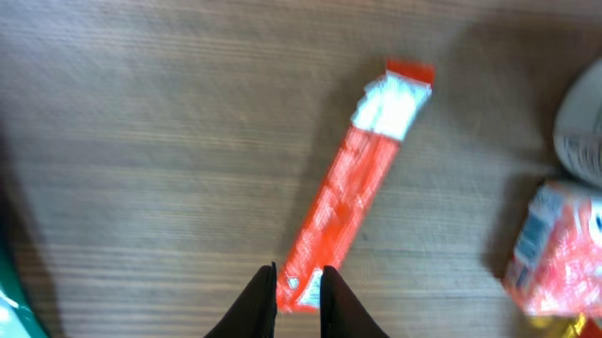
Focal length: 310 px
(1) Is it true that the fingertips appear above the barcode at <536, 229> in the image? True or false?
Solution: False.
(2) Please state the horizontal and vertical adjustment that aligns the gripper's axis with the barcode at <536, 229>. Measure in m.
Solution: You'd move 0.129 meters to the right and 0.027 meters down.
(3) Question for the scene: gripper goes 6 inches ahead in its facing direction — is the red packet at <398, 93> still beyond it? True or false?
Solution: False
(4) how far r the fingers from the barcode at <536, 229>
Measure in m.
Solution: I estimate 0.147 meters.
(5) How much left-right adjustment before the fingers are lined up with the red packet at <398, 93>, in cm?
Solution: Something like 4.3 centimeters to the right.
